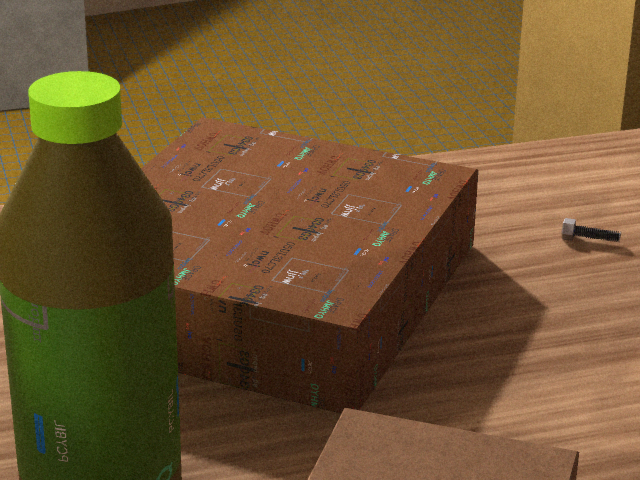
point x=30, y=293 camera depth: 0.519 metres
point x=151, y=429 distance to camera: 0.553 metres
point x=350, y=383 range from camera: 0.627 metres
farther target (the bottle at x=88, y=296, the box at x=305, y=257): the box
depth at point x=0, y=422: 0.628 metres
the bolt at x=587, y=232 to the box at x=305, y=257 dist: 0.171 metres
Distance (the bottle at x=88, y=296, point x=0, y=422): 0.136 metres
